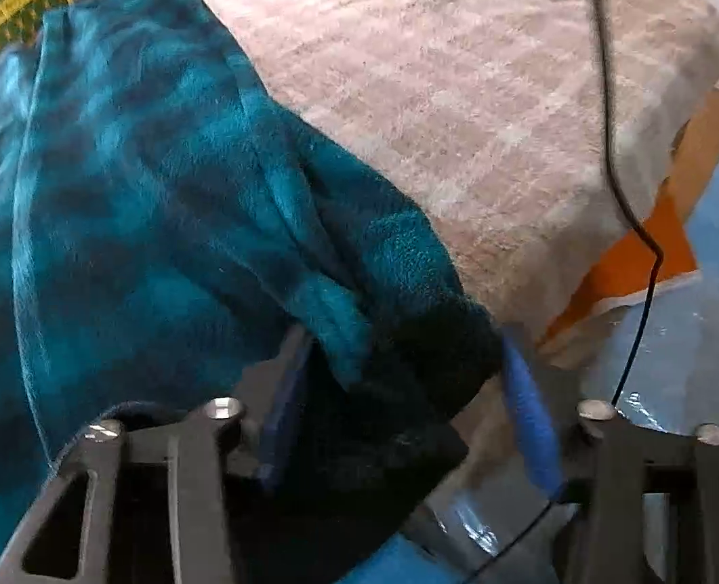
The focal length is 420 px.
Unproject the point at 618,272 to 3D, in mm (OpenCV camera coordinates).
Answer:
(306, -15, 426)

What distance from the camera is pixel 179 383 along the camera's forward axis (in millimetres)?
117

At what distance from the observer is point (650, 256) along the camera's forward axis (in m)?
0.421

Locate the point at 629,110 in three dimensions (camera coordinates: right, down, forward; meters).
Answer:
(0.146, -0.094, 0.173)

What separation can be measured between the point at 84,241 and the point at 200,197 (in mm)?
56

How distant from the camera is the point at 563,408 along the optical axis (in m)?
0.075

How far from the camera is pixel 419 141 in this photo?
17.2 cm

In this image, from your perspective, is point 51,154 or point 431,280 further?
point 51,154

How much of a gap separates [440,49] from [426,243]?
0.543 ft

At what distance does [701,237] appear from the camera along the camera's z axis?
43.3 centimetres

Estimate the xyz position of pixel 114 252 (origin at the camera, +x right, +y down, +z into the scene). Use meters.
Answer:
(-0.093, -0.011, 0.138)

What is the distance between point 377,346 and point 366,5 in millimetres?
271

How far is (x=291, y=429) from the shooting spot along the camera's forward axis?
84mm

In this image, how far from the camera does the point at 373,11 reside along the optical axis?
0.250m

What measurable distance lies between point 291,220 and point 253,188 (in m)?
0.024

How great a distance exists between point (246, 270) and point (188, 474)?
7.4cm

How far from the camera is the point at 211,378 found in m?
0.118

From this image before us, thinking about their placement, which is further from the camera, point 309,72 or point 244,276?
point 309,72

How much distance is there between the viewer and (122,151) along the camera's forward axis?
160 millimetres

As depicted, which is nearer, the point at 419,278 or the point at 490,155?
the point at 419,278

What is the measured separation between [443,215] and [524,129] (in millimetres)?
67
